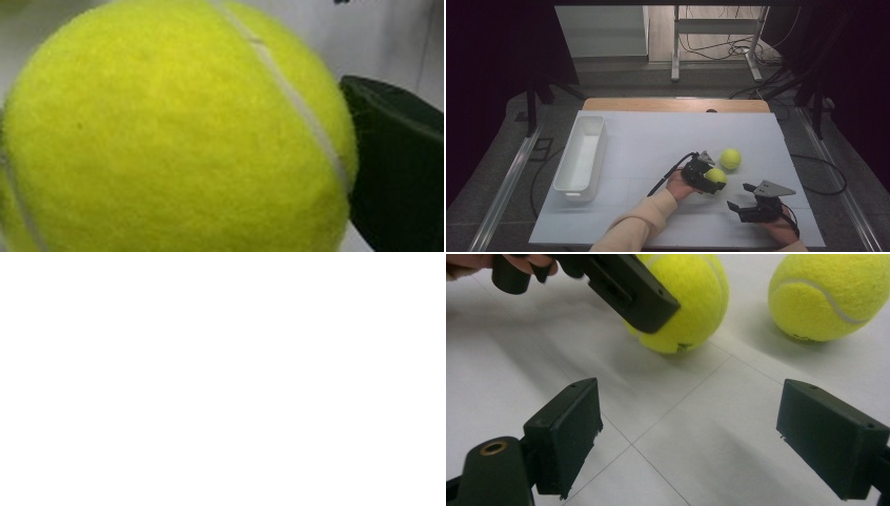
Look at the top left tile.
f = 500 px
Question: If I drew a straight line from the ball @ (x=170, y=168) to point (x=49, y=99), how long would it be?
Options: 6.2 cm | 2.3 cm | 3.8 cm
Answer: 2.3 cm

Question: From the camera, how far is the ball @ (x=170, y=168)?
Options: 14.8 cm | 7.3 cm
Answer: 7.3 cm

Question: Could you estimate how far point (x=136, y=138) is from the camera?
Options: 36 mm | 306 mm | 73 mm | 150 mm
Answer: 73 mm

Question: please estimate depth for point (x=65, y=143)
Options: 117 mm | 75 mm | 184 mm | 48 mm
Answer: 75 mm

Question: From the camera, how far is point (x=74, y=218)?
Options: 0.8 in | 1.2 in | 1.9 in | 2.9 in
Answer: 2.9 in

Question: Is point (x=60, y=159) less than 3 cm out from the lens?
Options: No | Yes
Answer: No

